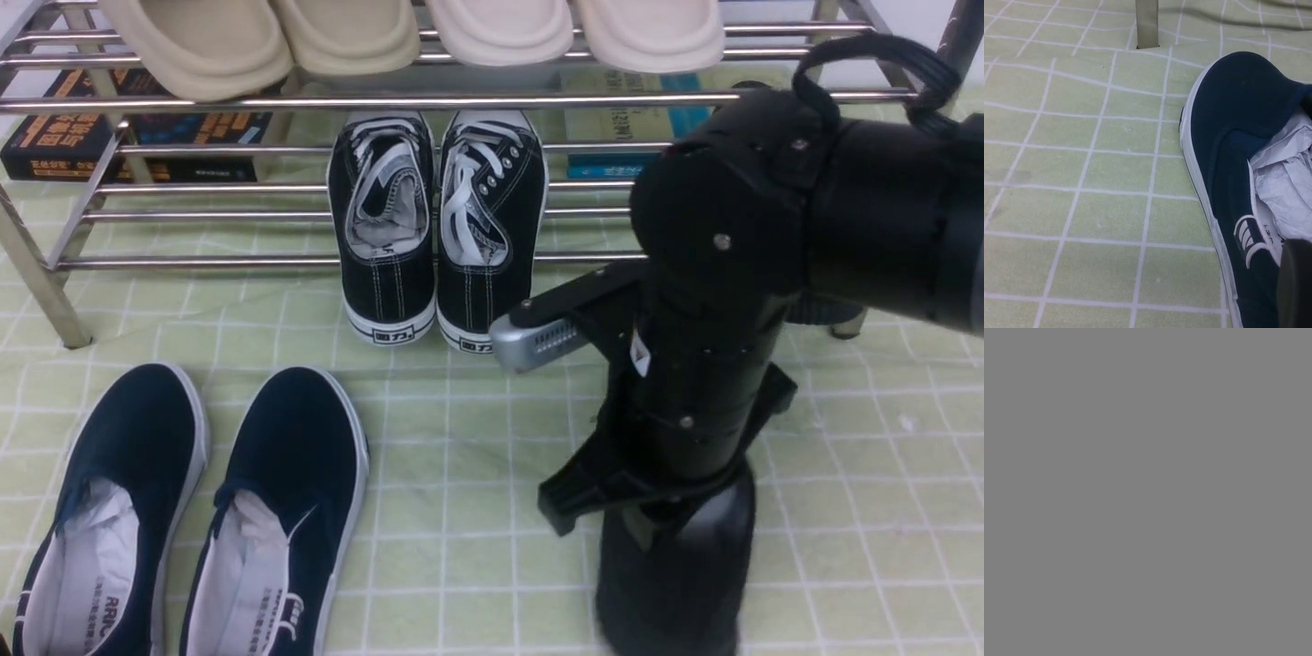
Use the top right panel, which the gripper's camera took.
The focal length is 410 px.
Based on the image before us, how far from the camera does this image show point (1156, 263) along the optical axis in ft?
0.847

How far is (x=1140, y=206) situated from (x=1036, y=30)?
0.287m

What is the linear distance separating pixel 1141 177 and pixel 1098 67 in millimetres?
139

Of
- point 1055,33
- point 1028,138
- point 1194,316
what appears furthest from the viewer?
point 1055,33

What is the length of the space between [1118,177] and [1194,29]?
25.0cm

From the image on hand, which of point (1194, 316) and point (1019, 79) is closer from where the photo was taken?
point (1194, 316)

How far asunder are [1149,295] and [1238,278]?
5.5 centimetres

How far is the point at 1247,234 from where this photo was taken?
21.3 centimetres

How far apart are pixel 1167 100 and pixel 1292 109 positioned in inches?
5.59

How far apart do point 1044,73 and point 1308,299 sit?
34.3cm

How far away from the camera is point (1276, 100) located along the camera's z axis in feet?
0.877

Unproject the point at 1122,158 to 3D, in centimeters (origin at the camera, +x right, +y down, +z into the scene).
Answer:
(-2.0, -0.4, 32.3)

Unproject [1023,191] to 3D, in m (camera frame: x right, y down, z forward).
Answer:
(-0.088, 0.020, 0.300)

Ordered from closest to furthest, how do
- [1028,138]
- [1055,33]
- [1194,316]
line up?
[1194,316]
[1028,138]
[1055,33]

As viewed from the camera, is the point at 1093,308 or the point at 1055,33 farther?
the point at 1055,33

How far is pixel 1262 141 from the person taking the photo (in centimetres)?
25.4

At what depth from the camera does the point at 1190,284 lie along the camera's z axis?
0.814 feet

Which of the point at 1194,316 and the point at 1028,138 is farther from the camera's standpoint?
the point at 1028,138

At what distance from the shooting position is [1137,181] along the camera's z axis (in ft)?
1.008

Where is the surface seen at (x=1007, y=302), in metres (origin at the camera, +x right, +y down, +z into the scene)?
(-0.079, 0.079, 0.241)

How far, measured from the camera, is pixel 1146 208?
0.289 metres

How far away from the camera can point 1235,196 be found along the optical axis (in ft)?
0.784

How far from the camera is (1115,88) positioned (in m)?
0.378
